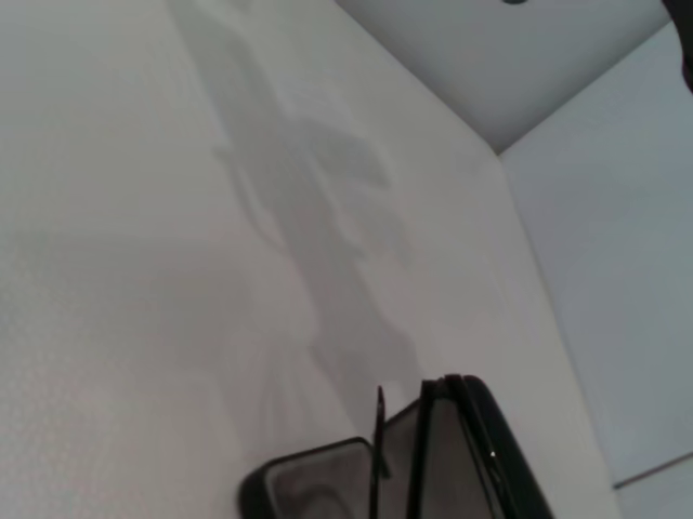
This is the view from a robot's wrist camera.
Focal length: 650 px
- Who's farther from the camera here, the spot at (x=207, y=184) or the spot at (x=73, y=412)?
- the spot at (x=207, y=184)
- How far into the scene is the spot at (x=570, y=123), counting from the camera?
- 0.604 meters
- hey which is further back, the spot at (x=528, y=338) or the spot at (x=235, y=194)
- the spot at (x=528, y=338)
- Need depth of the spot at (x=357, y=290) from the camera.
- 0.338 meters
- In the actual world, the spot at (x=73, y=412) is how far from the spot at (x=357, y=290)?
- 0.172 meters
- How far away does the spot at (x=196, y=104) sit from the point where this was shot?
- 0.316 meters
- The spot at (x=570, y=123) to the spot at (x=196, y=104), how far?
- 0.400 meters
